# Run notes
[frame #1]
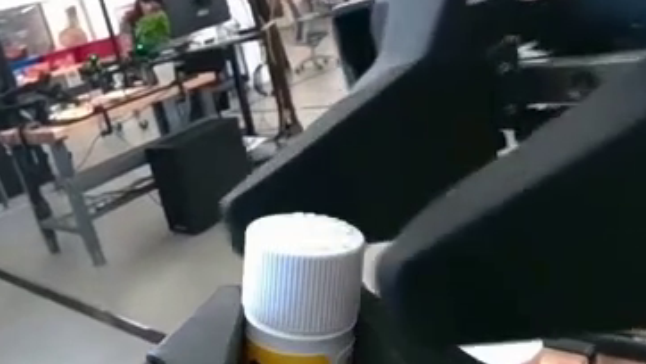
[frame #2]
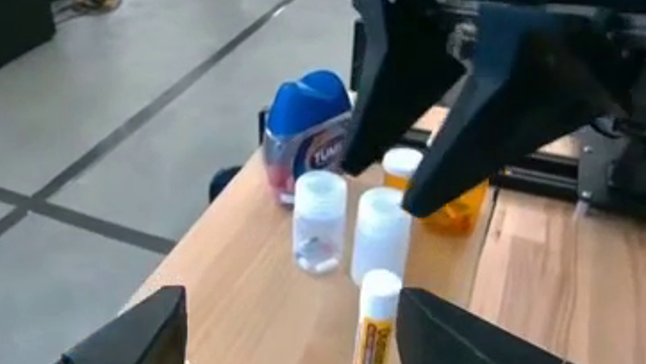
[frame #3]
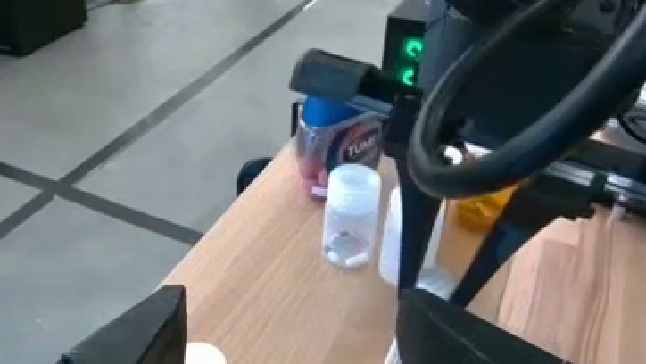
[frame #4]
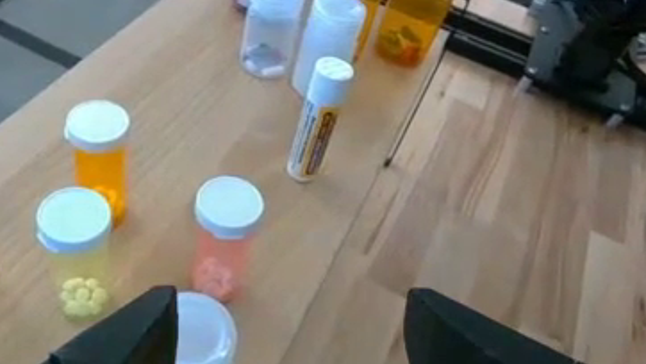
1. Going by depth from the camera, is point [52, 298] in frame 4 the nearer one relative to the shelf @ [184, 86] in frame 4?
Yep.
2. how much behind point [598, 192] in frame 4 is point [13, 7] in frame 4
The distance from the camera to point [13, 7] in frame 4 exceeds that to point [598, 192] in frame 4 by 1.38 m.
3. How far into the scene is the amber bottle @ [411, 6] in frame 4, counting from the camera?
The camera is separated from the amber bottle @ [411, 6] in frame 4 by 0.40 m.
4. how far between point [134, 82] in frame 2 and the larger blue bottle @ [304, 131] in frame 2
The estimated distance from the larger blue bottle @ [304, 131] in frame 2 to point [134, 82] in frame 2 is 2.82 m.
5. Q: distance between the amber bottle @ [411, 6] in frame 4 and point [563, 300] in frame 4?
Measured point to point, the amber bottle @ [411, 6] in frame 4 and point [563, 300] in frame 4 are 0.28 m apart.
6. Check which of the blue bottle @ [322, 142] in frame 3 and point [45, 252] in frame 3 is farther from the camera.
Between point [45, 252] in frame 3 and the blue bottle @ [322, 142] in frame 3, the one that lies farther from the camera is point [45, 252] in frame 3.
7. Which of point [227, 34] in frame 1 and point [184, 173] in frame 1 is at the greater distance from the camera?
Between point [227, 34] in frame 1 and point [184, 173] in frame 1, the object deeper in the scene is point [227, 34] in frame 1.
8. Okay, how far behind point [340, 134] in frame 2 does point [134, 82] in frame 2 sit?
Compared with point [340, 134] in frame 2, point [134, 82] in frame 2 is farther from the lens by 2.57 m.
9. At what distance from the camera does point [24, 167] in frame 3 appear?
The estimated depth of point [24, 167] in frame 3 from the camera is 2.24 m.
